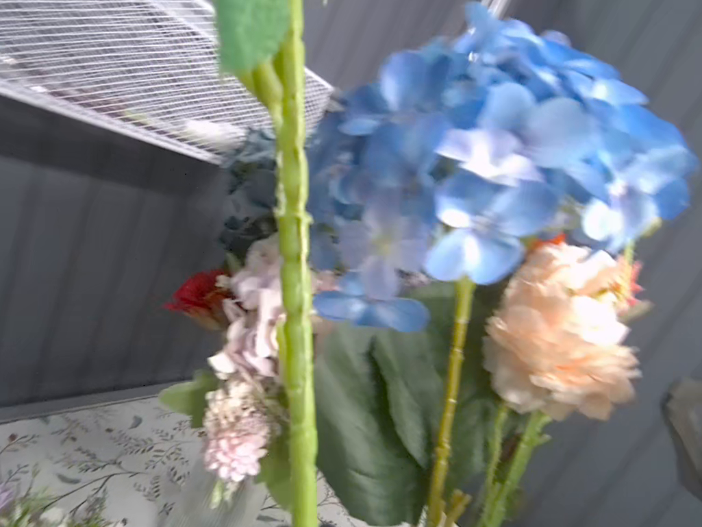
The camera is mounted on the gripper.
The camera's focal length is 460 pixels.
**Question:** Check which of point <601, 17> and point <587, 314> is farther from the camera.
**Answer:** point <601, 17>

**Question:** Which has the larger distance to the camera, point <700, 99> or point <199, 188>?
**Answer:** point <700, 99>

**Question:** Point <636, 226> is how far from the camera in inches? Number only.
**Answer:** 8.2

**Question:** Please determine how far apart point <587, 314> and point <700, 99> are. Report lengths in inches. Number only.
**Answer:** 22.8

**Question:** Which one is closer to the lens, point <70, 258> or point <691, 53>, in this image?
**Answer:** point <70, 258>

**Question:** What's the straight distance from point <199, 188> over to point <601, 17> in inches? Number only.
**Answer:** 24.7

